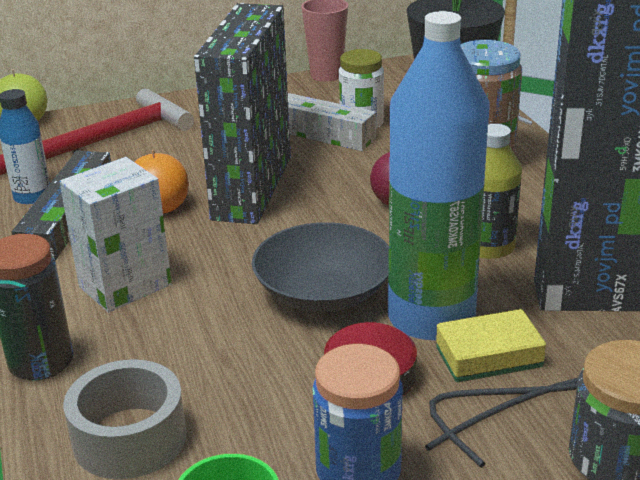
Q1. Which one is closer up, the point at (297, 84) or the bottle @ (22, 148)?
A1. bottle @ (22, 148)

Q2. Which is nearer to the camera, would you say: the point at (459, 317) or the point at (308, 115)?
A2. point at (459, 317)

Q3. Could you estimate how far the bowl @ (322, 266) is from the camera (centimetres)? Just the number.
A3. 110.0

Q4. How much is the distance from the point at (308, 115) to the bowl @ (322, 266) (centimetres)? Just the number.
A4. 32.0

